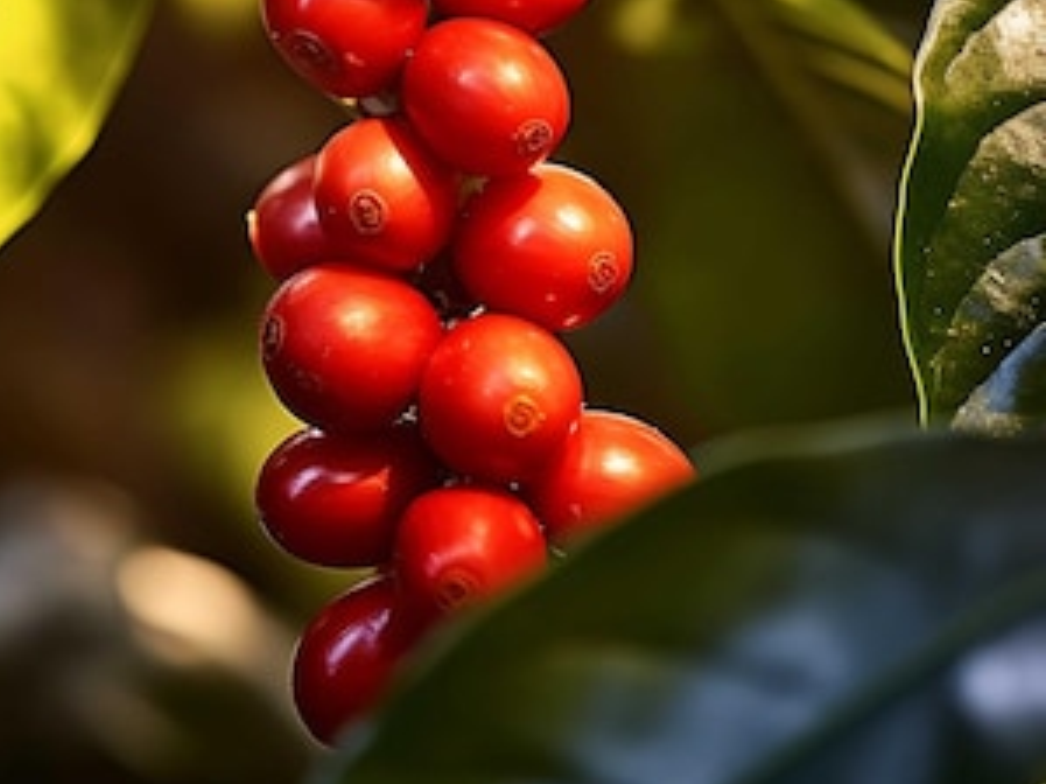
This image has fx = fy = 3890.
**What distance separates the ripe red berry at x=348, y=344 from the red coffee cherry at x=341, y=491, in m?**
I get 0.014 metres.

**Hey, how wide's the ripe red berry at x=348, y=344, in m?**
The ripe red berry at x=348, y=344: about 0.014 metres.

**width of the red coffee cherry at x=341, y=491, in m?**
Maybe 0.012 metres.

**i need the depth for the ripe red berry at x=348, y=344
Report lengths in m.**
Maybe 0.314 metres.

